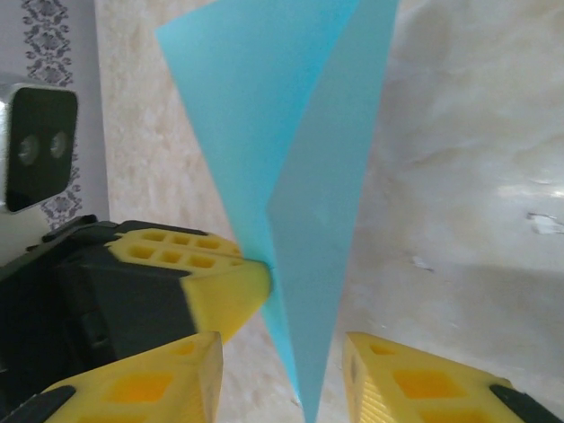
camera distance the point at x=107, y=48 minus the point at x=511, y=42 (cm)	44.7
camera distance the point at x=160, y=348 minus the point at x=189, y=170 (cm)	-27.3
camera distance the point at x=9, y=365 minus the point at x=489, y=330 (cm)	-3.2
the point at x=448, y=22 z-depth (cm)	14.2
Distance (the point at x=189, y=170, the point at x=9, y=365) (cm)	26.3
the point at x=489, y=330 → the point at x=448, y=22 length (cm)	12.5
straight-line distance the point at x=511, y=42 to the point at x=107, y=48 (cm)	61.4
